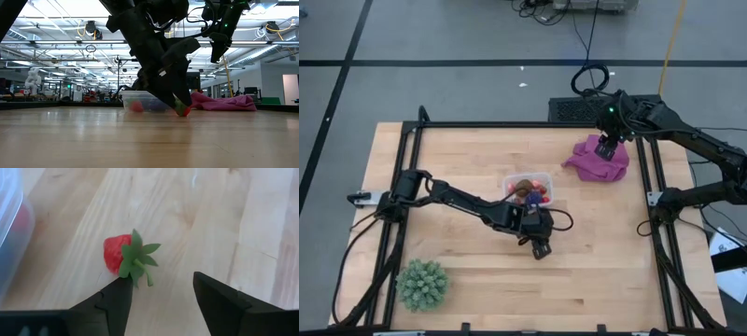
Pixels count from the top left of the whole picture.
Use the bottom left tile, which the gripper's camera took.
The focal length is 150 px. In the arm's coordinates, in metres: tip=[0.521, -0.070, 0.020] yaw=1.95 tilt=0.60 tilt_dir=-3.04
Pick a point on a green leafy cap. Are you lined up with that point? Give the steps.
Green leafy cap: at (132, 253)
Where the gripper would land, going straight down: (158, 280)
Error right in the picture ≈ -0.024 m
Error up in the picture ≈ 0.019 m
Picture right, in the arm's axes = (cos(yaw), sin(yaw)) = (cos(1.95), sin(1.95)) = (-0.370, 0.929)
Picture up, in the arm's axes = (-sin(yaw), cos(yaw)) = (-0.929, -0.370)
Move = error right × picture right + error up × picture up = -0.024 × (-0.370, 0.929) + 0.019 × (-0.929, -0.370) = (-0.009, -0.029) m
New position = tip + move = (0.521, -0.070) + (-0.009, -0.029) = (0.512, -0.099) m
Distance to move = √((-0.009)² + (-0.029)²) = 0.030 m
Lined up (within 0.02 m)? 0.030 ≥ 0.02, so no
